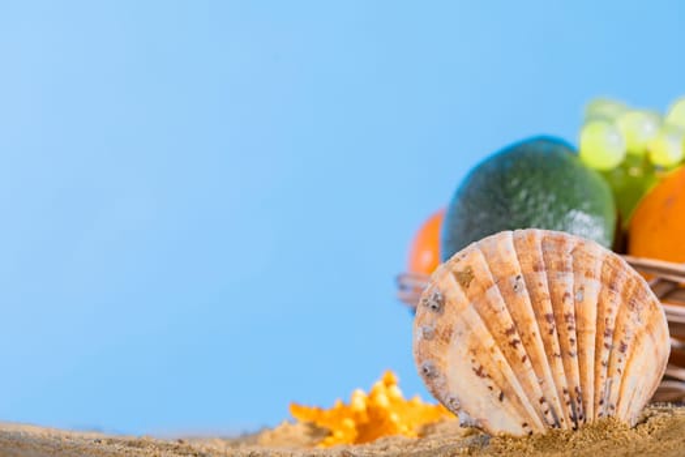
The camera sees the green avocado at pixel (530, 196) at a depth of 72 cm.
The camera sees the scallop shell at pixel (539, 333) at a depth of 53 cm.
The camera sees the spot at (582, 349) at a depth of 53 cm.
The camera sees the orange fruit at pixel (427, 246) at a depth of 81 cm.
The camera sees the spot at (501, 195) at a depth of 73 cm.
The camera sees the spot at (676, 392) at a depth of 63 cm.
